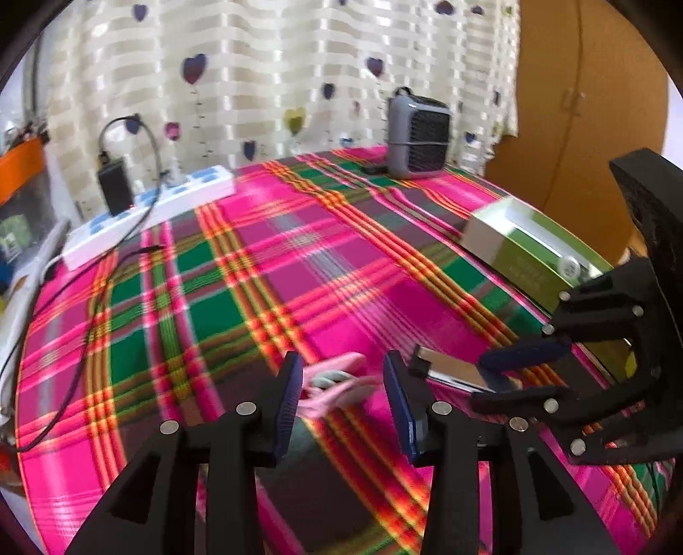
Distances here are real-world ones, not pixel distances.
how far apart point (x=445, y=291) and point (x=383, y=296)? I'd say 5.2cm.
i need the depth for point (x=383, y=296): It's roughly 19.0cm from the lens.
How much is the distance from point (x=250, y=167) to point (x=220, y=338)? They're about 33.6cm apart.
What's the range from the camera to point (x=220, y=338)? I'd estimate 15.5cm.
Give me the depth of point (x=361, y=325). The camera is 17.1cm from point (x=361, y=325).
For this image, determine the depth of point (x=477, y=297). Its depth is about 19.6cm.
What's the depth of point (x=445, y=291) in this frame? It's about 19.8cm away.
